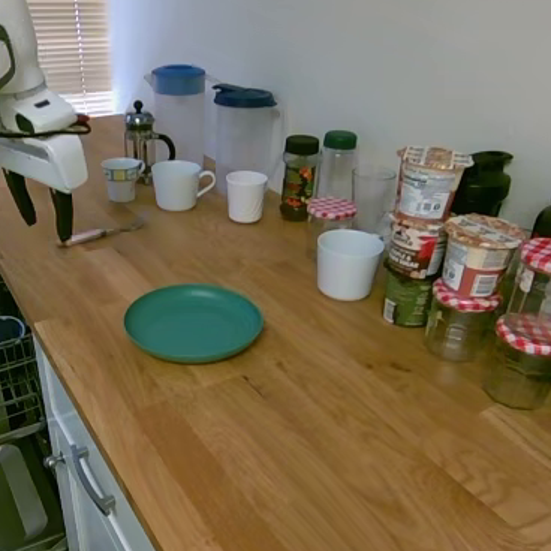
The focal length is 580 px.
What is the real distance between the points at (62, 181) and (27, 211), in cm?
16.2
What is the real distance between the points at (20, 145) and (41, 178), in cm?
5.2
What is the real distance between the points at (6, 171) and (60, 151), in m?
0.16
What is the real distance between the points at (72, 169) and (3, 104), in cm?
11.2
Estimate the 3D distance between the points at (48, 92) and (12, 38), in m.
0.08
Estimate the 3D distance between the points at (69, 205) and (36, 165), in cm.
7.2
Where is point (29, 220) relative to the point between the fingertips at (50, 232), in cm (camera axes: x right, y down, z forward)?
-3.5, -2.0, 1.0
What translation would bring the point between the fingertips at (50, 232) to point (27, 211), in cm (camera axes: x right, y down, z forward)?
-3.5, -3.2, 0.2
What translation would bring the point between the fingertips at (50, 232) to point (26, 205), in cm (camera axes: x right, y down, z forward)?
-3.5, -4.0, -0.5
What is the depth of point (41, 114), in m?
0.71
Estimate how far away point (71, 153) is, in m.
0.73
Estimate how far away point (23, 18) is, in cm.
67.4
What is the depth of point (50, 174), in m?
0.76
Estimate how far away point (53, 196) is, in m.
0.80
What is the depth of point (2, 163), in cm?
82.8
